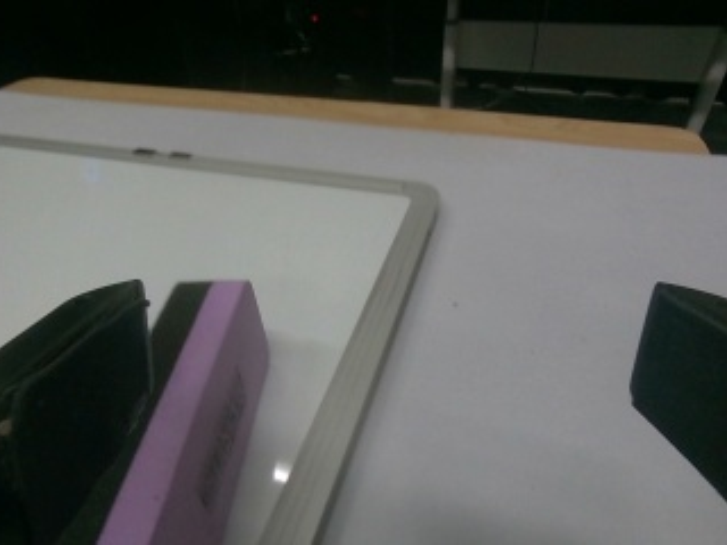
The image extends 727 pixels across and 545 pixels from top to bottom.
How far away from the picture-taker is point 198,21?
139.4cm

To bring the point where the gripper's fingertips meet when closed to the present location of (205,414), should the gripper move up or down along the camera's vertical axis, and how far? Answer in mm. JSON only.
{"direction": "down", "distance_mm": 35}

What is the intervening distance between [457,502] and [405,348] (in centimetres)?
7.4

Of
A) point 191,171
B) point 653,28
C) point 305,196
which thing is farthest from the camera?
point 653,28

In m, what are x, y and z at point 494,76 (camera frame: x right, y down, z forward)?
(0.449, -0.679, 1.726)

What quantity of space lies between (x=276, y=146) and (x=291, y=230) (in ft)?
0.424

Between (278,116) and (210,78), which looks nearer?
(278,116)

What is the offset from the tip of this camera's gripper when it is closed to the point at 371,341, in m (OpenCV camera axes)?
(0.000, 0.023, 0.115)

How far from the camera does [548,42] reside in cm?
154.2

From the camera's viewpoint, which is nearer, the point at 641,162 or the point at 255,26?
the point at 641,162

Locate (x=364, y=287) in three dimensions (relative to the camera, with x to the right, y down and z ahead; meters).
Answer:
(0.000, 0.008, 0.258)

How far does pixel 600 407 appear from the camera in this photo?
0.686 ft

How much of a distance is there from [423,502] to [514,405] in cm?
5.9

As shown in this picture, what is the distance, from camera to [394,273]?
10.38 inches

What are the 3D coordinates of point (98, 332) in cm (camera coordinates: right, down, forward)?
(-3.9, 0.9, 7.0)

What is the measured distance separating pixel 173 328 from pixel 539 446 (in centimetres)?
14.7

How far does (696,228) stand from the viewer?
0.298 meters

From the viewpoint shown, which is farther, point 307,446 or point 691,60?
point 691,60

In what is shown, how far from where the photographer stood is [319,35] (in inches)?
78.63

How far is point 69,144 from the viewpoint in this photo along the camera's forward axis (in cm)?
40.2

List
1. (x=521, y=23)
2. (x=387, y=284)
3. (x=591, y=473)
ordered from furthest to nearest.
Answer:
(x=521, y=23) → (x=387, y=284) → (x=591, y=473)

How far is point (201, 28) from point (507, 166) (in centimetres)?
135.0

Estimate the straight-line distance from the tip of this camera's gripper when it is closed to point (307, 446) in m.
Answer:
0.098

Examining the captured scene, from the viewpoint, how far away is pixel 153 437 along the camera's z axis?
12.7 cm

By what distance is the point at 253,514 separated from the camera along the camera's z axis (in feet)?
0.559

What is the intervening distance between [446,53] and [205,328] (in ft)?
5.472

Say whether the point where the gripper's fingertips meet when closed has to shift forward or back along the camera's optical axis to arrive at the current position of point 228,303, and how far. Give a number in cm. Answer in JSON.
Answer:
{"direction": "forward", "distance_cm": 6.5}
